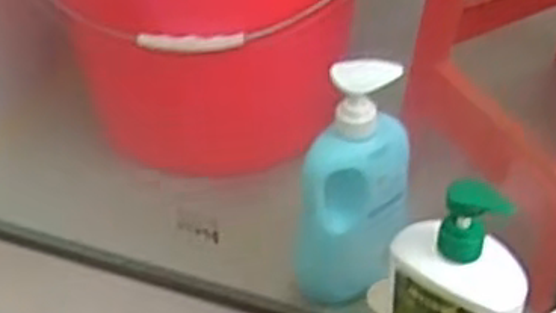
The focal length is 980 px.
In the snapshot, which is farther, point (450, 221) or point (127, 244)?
point (127, 244)

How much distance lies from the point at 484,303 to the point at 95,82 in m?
0.56

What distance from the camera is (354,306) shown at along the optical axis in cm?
94.6

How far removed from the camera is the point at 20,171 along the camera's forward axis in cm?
112.8

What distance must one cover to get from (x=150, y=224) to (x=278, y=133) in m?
0.19

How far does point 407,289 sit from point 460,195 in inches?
4.25

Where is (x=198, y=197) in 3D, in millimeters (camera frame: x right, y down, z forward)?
(-92, 47, 1136)

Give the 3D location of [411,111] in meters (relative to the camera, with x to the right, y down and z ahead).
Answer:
(0.142, -0.048, 1.041)

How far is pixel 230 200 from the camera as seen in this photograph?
1.10 meters

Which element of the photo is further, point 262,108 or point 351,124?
point 262,108

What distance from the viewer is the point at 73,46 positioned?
3.592ft

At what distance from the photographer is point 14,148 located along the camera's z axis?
111.9 centimetres

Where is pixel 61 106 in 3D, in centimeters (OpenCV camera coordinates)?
(-24.6, -5.6, 111.7)

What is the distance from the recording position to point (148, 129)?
1.15 meters

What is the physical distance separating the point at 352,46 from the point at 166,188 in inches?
10.91

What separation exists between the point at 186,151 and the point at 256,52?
0.15 meters

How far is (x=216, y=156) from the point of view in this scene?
1.16 metres

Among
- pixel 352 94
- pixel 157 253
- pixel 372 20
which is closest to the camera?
pixel 352 94

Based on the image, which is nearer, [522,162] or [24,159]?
[522,162]

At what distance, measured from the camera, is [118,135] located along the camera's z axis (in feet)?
3.76

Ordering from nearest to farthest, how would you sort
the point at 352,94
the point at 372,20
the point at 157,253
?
the point at 352,94, the point at 372,20, the point at 157,253

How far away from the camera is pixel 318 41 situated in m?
1.09

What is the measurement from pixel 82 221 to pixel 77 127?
0.12m
